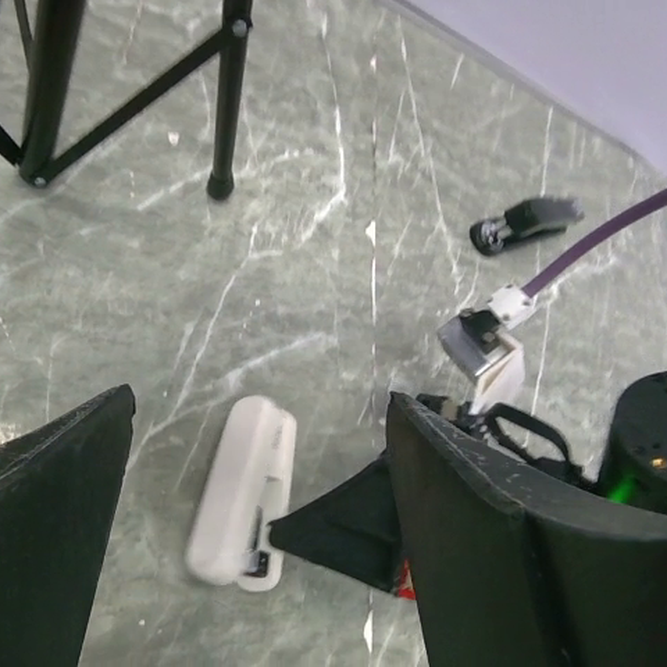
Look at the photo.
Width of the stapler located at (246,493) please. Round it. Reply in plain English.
I'd estimate 0.05 metres.

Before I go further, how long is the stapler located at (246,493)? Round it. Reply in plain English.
Around 0.11 metres long.

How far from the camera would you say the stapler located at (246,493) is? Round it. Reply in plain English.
The stapler located at (246,493) sits about 0.31 metres away.

